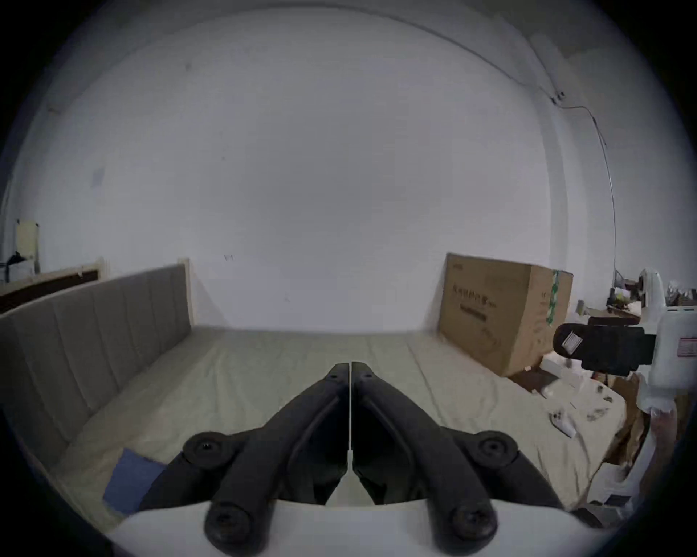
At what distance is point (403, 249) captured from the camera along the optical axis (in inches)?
44.41

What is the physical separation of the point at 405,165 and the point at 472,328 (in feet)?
3.187

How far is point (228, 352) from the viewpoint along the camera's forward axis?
771 mm

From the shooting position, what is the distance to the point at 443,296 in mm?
1219

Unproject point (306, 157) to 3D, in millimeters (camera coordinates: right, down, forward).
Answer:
(-221, -640, 948)

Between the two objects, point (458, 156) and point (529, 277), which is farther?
point (458, 156)

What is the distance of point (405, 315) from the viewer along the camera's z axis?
1.196 metres

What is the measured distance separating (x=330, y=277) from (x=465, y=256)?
76.1 centimetres

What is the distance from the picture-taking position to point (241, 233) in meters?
0.960

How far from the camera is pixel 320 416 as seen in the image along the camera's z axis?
6.6cm

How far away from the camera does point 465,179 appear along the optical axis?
1119mm

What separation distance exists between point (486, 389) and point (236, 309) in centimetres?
124.4

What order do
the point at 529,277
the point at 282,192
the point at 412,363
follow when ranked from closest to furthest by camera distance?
the point at 529,277
the point at 412,363
the point at 282,192

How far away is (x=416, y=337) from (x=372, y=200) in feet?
2.635

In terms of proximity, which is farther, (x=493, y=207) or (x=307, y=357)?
(x=493, y=207)

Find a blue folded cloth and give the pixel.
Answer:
(129, 481)

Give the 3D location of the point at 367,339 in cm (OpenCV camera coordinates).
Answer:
(10.2, 31.8, 106.3)

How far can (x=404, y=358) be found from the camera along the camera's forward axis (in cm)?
87.5
